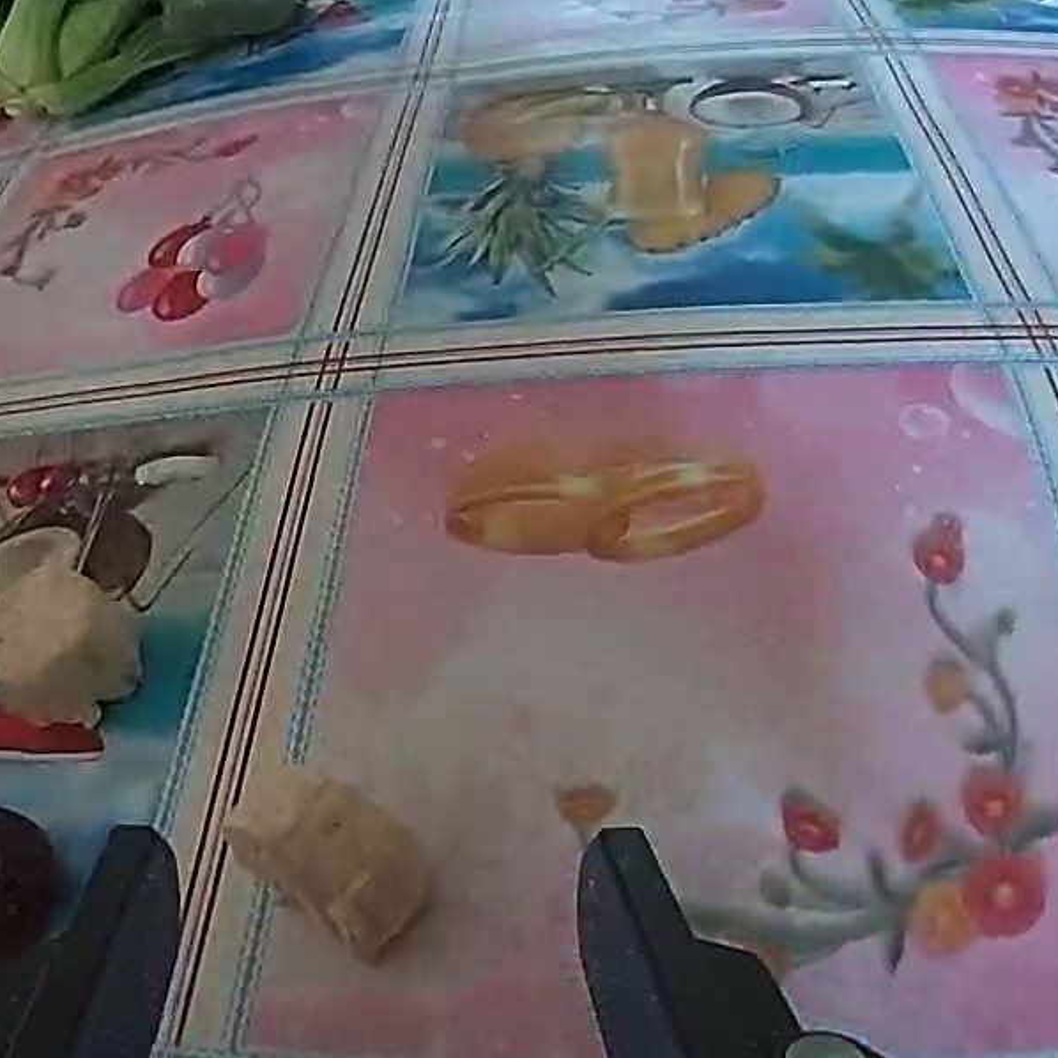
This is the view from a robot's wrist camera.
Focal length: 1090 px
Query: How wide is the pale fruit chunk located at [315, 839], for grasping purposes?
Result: approximately 1.8 cm
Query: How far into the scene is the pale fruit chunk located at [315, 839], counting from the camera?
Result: approximately 14.3 cm
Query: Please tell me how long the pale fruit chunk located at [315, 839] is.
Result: approximately 2.9 cm
